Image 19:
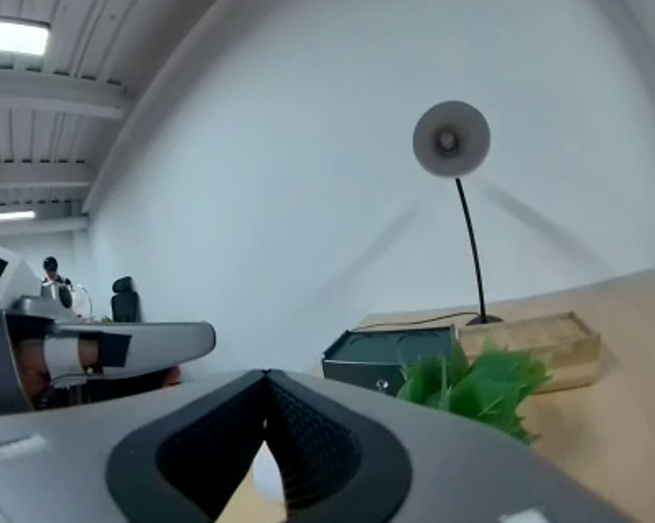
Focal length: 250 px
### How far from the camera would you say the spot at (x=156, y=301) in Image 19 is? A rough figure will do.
From the lens, the spot at (x=156, y=301) in Image 19 is about 175cm away.

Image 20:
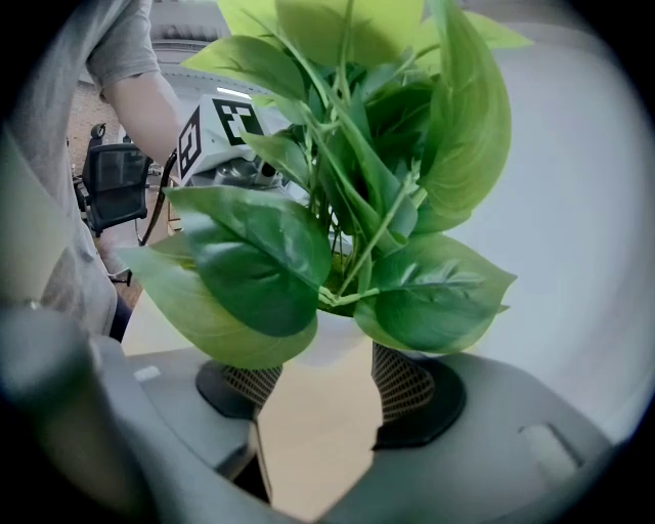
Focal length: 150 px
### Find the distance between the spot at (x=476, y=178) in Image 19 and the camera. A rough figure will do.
The distance from the camera to the spot at (x=476, y=178) in Image 19 comes out to 73cm.

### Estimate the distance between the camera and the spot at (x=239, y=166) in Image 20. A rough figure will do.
Judging by eye, the spot at (x=239, y=166) in Image 20 is 12cm from the camera.

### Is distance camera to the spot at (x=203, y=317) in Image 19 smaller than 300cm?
yes

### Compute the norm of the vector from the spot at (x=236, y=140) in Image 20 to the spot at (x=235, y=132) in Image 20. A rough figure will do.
The distance from the spot at (x=236, y=140) in Image 20 to the spot at (x=235, y=132) in Image 20 is 1cm.

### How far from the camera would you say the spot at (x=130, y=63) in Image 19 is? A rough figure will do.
The camera depth at the spot at (x=130, y=63) in Image 19 is 126cm.

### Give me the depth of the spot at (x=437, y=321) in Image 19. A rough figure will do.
The distance from the camera to the spot at (x=437, y=321) in Image 19 comes out to 74cm.

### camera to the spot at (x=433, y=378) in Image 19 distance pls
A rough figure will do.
The distance from the camera to the spot at (x=433, y=378) in Image 19 is 25cm.

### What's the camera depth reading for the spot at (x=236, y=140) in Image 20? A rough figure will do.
The spot at (x=236, y=140) in Image 20 sits 10cm from the camera.

